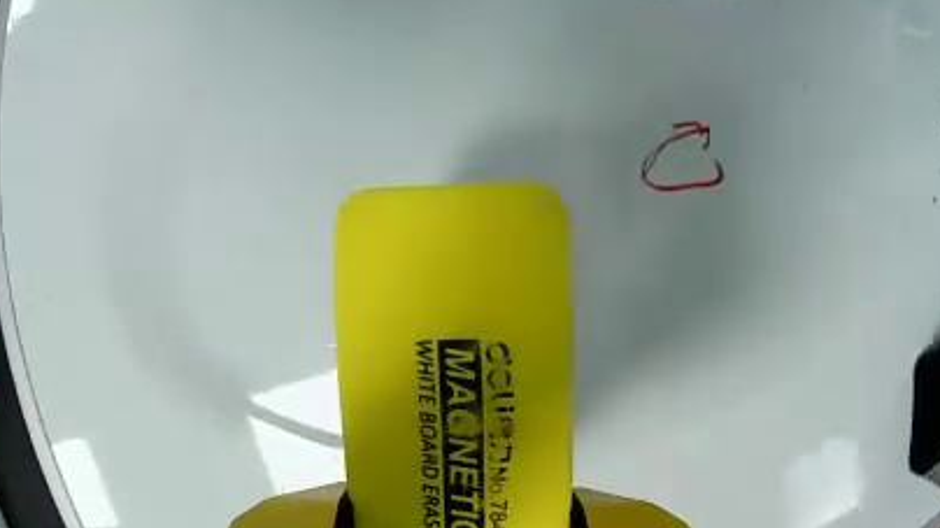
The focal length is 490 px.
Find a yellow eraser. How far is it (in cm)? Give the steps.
Location: (457, 270)
Opposite edges: (343, 422), (571, 417)
Apparent span = sqrt((571 - 343)^2 + (422 - 417)^2) = 228 px
Real span ≈ 4.3 cm
Distance from the camera = focal length * real span / apparent span = 490 * 4.3 / 228 = 9.2 cm
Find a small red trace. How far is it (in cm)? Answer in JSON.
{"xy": [685, 131], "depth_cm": 17.7}
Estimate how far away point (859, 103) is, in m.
0.173
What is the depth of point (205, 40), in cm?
18.4
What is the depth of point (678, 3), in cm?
17.6
